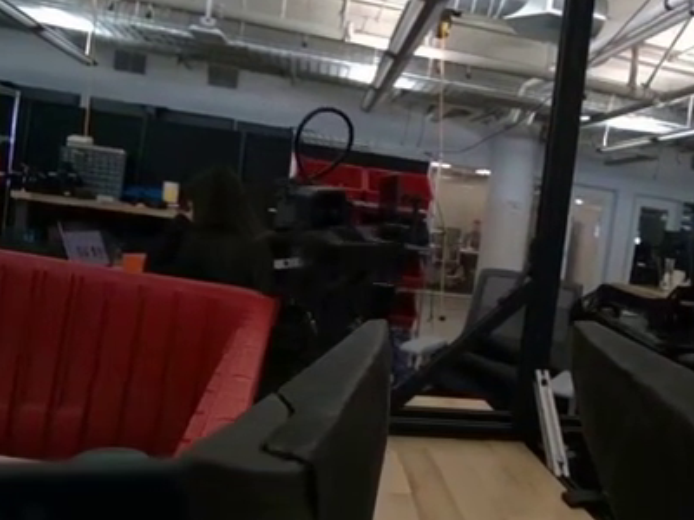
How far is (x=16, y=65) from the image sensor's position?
529.0 cm

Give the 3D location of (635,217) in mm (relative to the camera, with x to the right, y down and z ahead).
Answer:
(2909, -430, 5299)

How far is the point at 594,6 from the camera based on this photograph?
2.478ft

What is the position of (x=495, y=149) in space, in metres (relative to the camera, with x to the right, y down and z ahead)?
(1.517, -1.126, 5.576)

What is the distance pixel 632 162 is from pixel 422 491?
5.598 meters

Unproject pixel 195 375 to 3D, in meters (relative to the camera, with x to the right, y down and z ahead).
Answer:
(-0.149, 0.115, 0.591)

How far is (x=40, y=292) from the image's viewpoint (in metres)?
0.579

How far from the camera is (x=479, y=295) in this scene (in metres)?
2.483

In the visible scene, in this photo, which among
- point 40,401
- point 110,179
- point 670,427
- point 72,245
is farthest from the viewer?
point 110,179

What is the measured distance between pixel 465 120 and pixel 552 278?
16.815 feet

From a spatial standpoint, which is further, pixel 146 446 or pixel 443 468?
pixel 443 468

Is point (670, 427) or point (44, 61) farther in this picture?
point (44, 61)

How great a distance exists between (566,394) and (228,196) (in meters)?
1.549

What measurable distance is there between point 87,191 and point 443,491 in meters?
4.915

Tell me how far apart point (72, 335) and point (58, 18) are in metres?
5.636

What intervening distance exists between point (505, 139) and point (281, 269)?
17.672 feet

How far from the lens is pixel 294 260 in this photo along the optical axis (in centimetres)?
60.3

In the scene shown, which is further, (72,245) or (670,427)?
(72,245)

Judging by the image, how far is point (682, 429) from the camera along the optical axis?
2.49 inches

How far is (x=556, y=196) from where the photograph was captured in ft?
2.536

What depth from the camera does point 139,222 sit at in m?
4.991

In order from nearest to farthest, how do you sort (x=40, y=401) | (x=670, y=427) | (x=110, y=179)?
(x=670, y=427), (x=40, y=401), (x=110, y=179)

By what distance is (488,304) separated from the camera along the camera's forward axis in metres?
2.447
